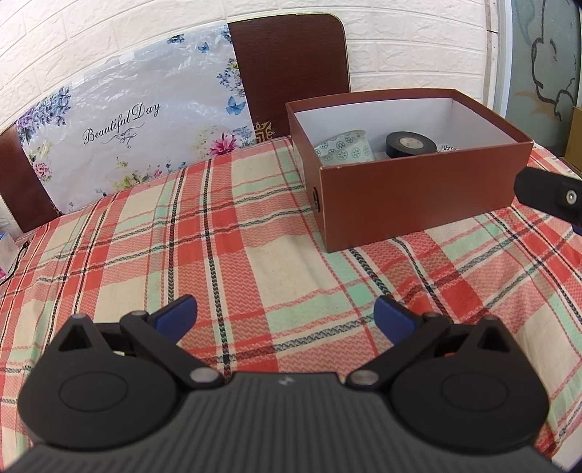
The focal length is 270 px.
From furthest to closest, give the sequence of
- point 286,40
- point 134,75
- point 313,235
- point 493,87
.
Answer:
point 493,87, point 286,40, point 134,75, point 313,235

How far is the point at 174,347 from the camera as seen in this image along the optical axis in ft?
0.23

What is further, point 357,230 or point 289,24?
point 289,24

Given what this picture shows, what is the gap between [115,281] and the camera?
29.0 centimetres

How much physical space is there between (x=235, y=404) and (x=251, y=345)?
0.17m

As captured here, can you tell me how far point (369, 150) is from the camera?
0.30m

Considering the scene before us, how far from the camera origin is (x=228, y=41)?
1.216 ft

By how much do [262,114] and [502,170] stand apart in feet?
1.34

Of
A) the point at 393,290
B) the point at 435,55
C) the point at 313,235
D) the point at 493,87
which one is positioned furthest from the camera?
the point at 493,87

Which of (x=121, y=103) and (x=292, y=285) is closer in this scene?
(x=292, y=285)

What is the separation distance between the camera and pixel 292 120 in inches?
12.14

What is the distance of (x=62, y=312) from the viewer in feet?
0.86

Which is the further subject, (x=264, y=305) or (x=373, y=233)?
(x=373, y=233)

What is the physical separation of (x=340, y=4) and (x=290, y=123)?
0.32 metres

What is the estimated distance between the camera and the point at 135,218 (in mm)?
376

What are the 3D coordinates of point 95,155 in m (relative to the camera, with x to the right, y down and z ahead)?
(-0.368, -0.153, 0.419)

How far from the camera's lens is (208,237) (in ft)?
1.05

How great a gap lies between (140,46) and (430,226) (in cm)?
53.1

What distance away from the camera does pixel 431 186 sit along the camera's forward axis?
0.23m

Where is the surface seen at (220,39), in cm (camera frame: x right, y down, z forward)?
(-10.7, -33.0, 36.4)

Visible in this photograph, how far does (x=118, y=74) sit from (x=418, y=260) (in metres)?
0.53

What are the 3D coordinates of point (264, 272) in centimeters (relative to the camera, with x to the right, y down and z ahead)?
(-2.0, 3.8, 27.1)

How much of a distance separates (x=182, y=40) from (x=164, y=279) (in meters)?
0.39
